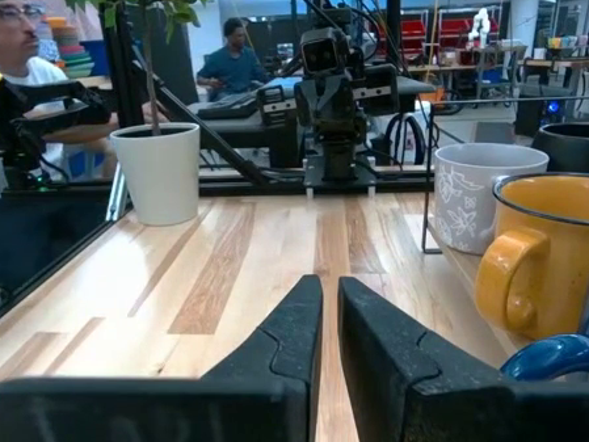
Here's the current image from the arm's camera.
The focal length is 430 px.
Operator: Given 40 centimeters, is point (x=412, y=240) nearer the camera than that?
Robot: No.
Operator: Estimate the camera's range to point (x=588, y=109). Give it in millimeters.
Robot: 4799 millimeters.
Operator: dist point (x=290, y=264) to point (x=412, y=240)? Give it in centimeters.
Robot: 17.9 centimeters.
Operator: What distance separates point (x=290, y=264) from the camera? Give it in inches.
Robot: 21.3 inches.
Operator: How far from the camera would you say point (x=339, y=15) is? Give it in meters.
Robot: 0.610 meters.
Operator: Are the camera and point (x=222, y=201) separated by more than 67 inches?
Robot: No.
